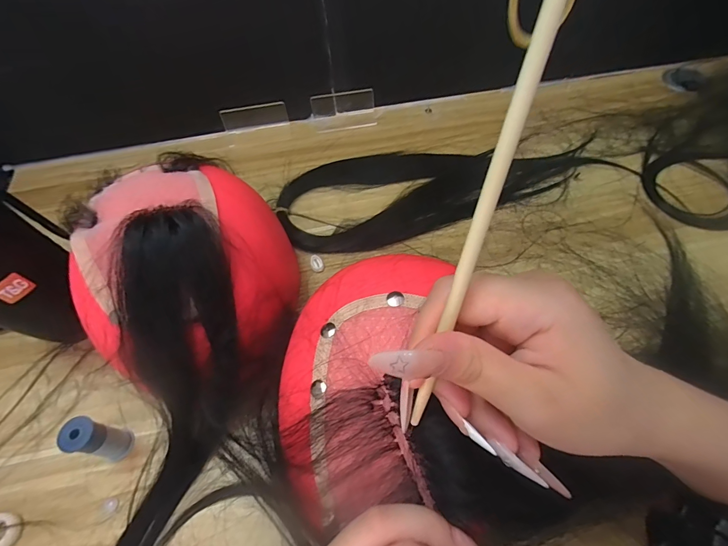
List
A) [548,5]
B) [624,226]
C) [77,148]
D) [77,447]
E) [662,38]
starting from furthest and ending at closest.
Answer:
1. [662,38]
2. [77,148]
3. [624,226]
4. [77,447]
5. [548,5]

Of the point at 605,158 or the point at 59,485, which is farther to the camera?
the point at 605,158

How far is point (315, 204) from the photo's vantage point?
40.4 centimetres

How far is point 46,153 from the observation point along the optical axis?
0.485m

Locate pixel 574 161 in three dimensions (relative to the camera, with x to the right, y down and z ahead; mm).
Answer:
(242, -128, 425)

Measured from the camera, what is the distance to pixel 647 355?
296mm

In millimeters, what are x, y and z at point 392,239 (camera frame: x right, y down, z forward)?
(30, -35, 382)

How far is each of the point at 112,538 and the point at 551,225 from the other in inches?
17.36

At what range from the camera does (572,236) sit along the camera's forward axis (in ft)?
1.204

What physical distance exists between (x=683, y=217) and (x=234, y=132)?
0.516m

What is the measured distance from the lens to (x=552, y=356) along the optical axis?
13.7cm

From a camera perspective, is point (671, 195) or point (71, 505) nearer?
point (71, 505)

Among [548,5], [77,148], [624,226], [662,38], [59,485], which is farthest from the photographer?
[662,38]

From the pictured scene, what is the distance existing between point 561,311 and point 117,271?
0.234 metres

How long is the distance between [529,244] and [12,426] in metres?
0.471

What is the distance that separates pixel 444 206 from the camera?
396 mm

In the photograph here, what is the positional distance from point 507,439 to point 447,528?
0.043 meters

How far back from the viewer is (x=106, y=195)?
25.5 centimetres

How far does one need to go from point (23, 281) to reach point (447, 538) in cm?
30.9

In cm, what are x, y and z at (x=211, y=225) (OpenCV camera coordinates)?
(-9.9, -3.1, 23.9)

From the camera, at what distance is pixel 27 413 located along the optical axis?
29.8cm

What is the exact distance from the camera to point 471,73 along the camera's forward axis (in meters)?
0.699
